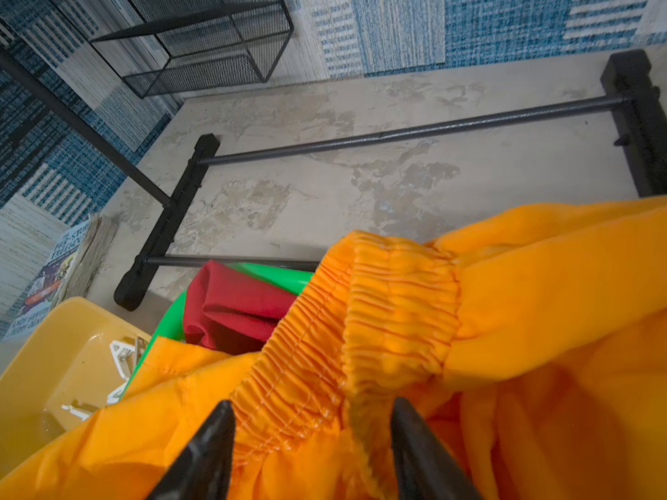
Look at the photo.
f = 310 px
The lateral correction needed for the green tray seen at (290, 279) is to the left.
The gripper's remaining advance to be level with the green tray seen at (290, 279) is 13.9 centimeters.
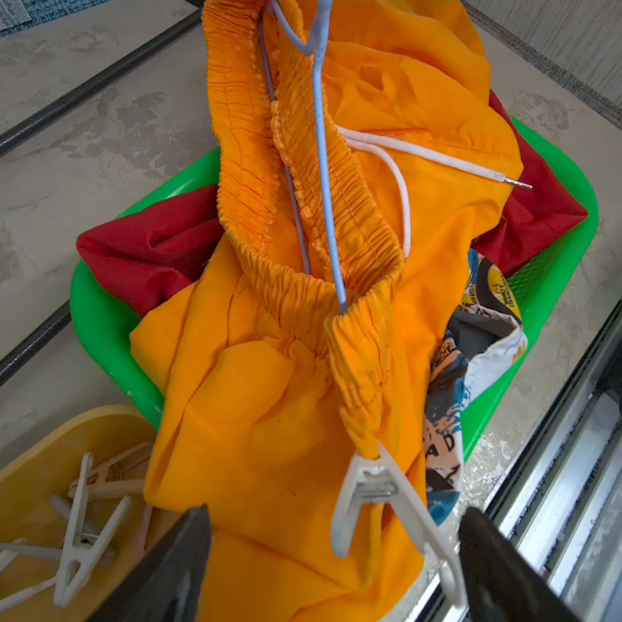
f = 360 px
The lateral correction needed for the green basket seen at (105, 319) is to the left.
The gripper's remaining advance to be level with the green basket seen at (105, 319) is 12.3 centimeters.
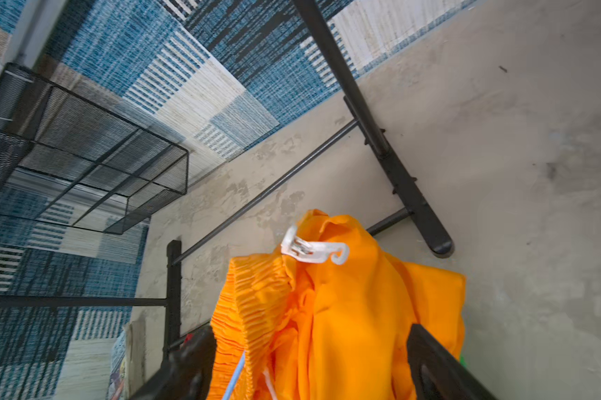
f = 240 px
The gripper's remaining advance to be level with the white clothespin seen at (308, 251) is 7.9 centimeters.
